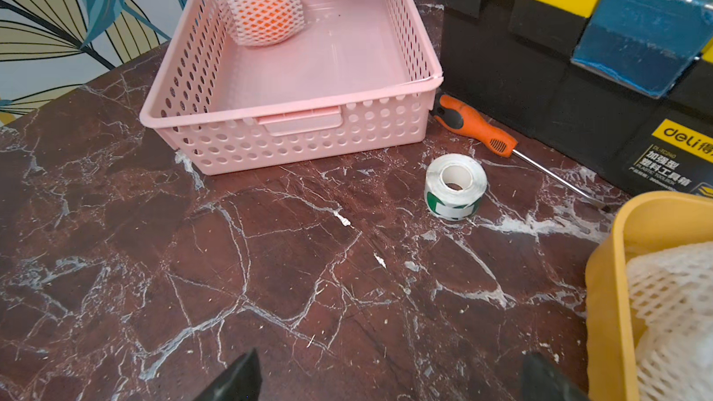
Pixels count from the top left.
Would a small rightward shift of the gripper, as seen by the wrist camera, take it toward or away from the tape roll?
toward

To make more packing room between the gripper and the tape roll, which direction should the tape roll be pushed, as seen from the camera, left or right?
right

